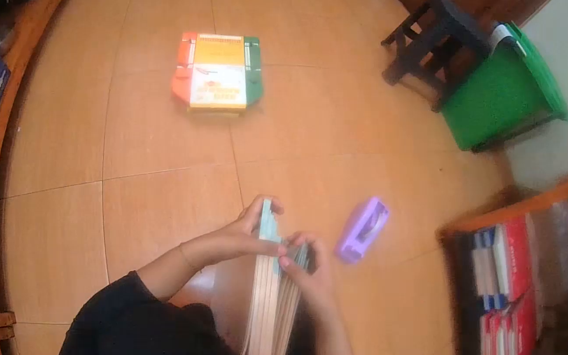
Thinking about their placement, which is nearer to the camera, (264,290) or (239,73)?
(264,290)

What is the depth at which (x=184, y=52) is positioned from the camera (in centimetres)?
81.6

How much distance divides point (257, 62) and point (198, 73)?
212 mm

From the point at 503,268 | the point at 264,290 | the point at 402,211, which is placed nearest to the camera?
the point at 264,290

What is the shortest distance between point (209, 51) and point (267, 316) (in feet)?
2.727

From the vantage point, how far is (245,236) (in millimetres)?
356

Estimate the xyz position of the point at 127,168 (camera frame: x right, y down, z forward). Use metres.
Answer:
(-0.439, -0.034, 0.668)

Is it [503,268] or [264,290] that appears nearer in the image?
[264,290]

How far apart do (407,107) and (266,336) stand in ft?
3.661

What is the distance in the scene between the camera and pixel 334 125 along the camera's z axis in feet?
3.118

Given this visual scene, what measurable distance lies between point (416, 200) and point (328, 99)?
0.505 m

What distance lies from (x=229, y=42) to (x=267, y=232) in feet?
2.529

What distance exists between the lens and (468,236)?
0.774 m

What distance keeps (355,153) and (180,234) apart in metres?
0.644

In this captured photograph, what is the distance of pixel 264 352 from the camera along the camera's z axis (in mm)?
310

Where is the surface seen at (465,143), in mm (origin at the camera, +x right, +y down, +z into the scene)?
(887, -184, 1091)

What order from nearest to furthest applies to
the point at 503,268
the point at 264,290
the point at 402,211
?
the point at 264,290 → the point at 503,268 → the point at 402,211

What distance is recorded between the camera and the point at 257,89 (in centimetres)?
87.2

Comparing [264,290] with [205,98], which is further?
[205,98]

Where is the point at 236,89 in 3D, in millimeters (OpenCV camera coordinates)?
(-146, -281, 816)

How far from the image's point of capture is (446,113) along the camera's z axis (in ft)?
3.632

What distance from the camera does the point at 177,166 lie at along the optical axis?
0.714 m

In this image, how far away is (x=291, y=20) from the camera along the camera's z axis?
43.57 inches
